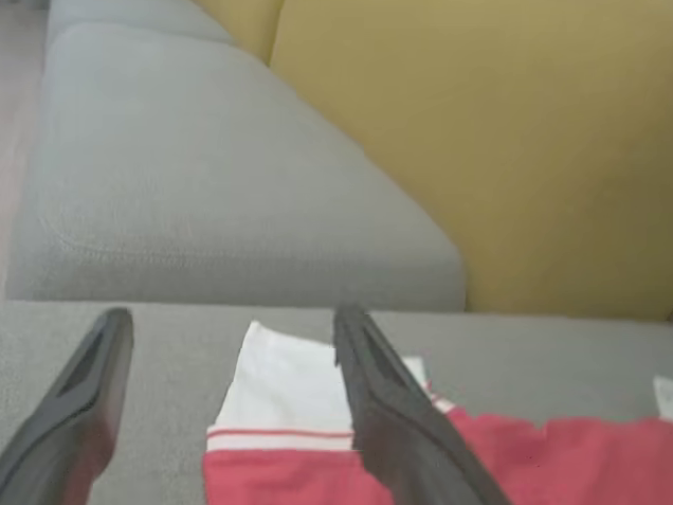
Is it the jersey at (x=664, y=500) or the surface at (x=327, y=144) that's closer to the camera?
the jersey at (x=664, y=500)
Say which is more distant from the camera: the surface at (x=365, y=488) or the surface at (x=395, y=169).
the surface at (x=395, y=169)
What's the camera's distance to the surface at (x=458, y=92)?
roughly 83.1 cm
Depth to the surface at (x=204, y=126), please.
roughly 75.1 cm
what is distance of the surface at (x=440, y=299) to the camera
roughly 69.4 cm
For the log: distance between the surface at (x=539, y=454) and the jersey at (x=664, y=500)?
roughly 7.9 cm
